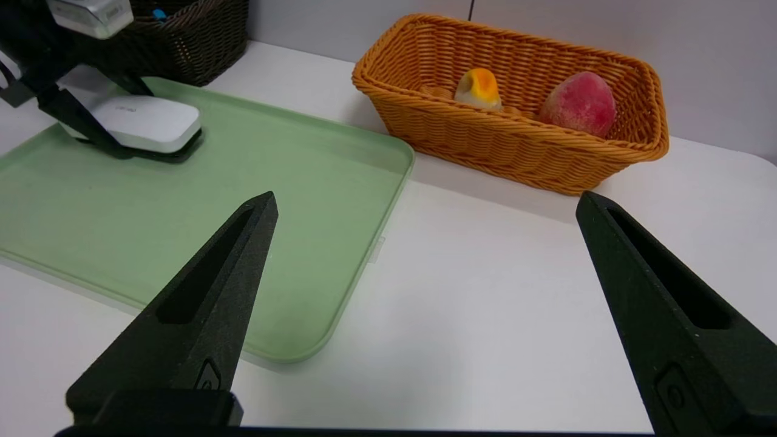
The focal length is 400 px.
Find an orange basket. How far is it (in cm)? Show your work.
Position in the image: (485, 149)
Edges: (353, 72), (669, 141)
Size in pixels = sqrt((669 - 353)^2 + (141 - 72)^2) = 323 px
Actual size: about 29.0 cm
Distance = focal length * actual size / size in pixels = 400 * 29.0 / 323 = 35.9 cm
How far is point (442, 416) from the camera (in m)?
0.259
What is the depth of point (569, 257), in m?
0.355
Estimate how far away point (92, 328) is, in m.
0.286
